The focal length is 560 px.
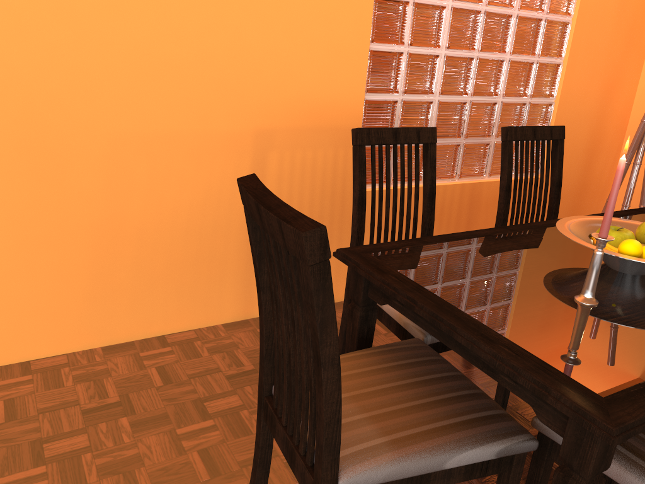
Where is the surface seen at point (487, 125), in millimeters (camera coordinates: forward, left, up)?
(2431, -720, 509)

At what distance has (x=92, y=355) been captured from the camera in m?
1.81

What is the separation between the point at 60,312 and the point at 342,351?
0.90 m

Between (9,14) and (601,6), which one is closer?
(9,14)

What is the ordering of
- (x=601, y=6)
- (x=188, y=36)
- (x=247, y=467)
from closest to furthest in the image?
(x=247, y=467) → (x=188, y=36) → (x=601, y=6)

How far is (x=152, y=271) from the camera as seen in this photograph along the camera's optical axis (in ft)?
6.12

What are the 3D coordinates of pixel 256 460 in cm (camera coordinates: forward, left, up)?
(113, 13, -44)

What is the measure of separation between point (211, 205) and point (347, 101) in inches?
24.3

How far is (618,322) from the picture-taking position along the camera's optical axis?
1.01 meters

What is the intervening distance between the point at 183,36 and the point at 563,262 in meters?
1.23

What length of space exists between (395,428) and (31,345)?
51.7 inches

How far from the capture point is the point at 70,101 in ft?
5.16

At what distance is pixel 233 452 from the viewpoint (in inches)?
56.7

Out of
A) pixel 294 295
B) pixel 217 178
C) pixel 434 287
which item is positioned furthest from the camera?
pixel 217 178

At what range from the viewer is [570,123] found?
8.79 feet

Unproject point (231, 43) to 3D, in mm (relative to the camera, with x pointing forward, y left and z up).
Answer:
(1744, 284, 618)

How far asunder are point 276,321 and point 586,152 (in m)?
2.40

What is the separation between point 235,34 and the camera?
174 cm

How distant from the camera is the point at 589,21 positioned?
2511 mm

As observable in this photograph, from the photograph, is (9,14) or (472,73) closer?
(9,14)

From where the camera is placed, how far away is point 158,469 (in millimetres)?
1364

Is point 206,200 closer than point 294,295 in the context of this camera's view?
No

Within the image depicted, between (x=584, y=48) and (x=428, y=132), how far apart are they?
140 cm
